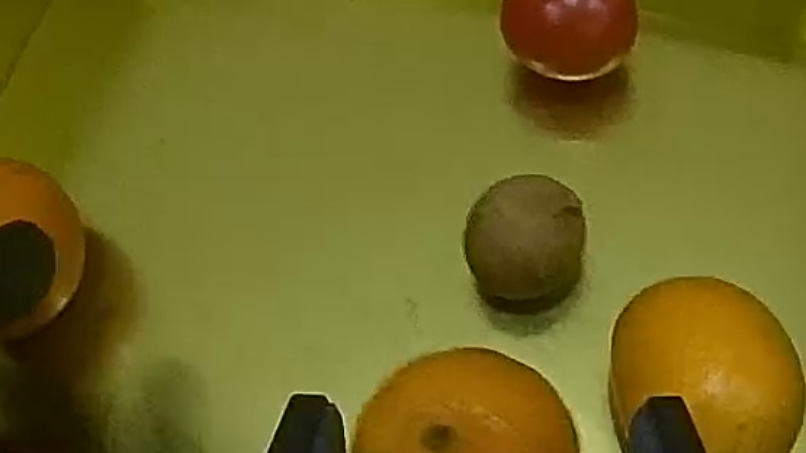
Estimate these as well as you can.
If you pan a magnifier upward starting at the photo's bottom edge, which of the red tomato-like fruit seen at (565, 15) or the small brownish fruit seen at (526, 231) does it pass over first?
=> The small brownish fruit
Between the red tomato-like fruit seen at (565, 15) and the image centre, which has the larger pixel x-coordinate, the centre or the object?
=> The object
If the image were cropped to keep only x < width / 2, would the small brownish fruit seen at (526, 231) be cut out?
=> Yes
